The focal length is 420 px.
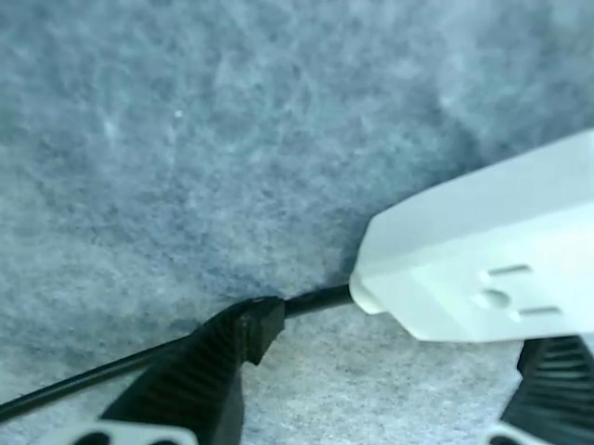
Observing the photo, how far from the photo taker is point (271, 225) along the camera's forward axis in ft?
0.301

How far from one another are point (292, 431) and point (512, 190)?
115mm

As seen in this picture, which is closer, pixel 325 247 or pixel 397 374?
pixel 325 247

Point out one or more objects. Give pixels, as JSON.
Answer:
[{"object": "black cable", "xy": [140, 362]}]

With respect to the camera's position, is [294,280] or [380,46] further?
[294,280]

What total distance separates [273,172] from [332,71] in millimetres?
23

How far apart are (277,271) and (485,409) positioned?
8.0 cm

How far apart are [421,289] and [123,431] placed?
0.183 ft

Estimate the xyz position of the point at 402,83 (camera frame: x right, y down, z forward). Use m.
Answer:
(0.016, -0.023, 0.070)

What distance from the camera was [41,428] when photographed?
0.161 meters

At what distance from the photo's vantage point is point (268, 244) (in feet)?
0.312

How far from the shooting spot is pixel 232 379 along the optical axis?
8.9 centimetres

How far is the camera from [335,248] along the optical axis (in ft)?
0.308

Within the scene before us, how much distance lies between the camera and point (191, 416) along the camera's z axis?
0.259ft

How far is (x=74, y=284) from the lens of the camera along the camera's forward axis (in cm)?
10.9

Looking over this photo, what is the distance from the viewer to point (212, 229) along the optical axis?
0.308ft

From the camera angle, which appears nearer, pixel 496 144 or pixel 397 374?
pixel 496 144

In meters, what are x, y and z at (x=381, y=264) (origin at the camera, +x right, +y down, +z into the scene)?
(0.013, 0.008, 0.075)
